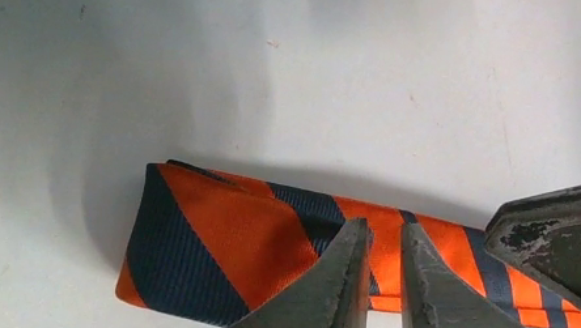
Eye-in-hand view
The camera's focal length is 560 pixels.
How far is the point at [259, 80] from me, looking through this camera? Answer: ~18.9 cm
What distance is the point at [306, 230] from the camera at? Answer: ~18.8 cm
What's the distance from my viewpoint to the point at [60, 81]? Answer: ~15.4 cm
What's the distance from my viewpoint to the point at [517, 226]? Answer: ~14.7 cm
